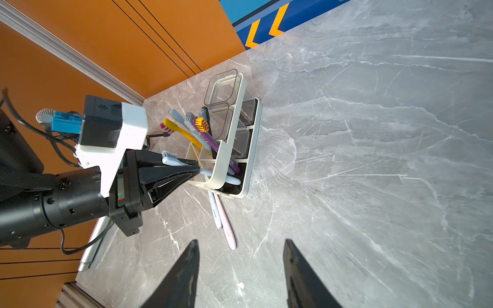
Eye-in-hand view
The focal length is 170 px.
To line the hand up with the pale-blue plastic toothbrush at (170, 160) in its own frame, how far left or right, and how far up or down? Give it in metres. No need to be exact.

left: 0.09 / down: 0.02

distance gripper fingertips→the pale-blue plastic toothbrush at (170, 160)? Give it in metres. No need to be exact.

0.16

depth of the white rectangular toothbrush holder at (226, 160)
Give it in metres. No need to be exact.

0.29

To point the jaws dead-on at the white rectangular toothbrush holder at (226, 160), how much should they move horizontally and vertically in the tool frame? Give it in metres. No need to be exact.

left: 0.03 / down: 0.06

